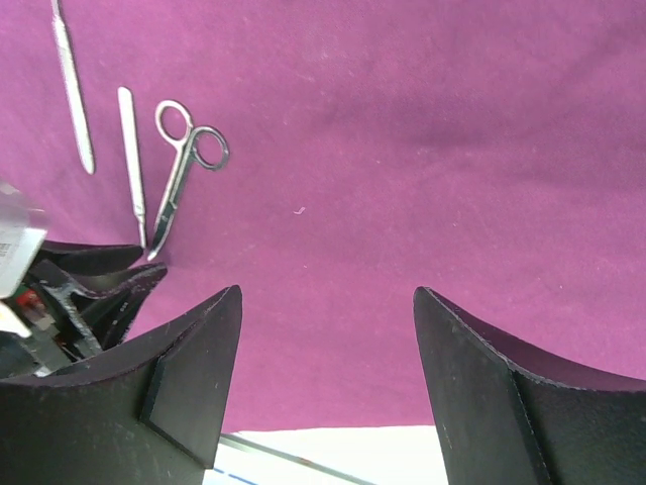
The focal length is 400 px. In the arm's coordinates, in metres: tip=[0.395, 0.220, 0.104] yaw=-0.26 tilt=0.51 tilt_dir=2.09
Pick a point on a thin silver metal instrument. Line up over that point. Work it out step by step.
Thin silver metal instrument: at (82, 133)
Where the gripper would land: (386, 207)
Gap right in the picture ≈ -0.219 m
Gap up in the picture ≈ 0.021 m
Picture right, in the arm's axes = (cos(yaw), sin(yaw)) = (cos(-0.26), sin(-0.26)) = (0.966, -0.257)
Picture up, in the arm's axes = (-sin(yaw), cos(yaw)) = (0.257, 0.966)
Move = gap right × picture right + gap up × picture up = -0.219 × (0.966, -0.257) + 0.021 × (0.257, 0.966) = (-0.206, 0.077) m
New position = tip + move = (0.395, 0.220) + (-0.206, 0.077) = (0.189, 0.297) m
Length of the move = √((-0.206)² + 0.077²) = 0.220 m
Lined up already (within 0.02 m)? 0.220 ≥ 0.02, so no
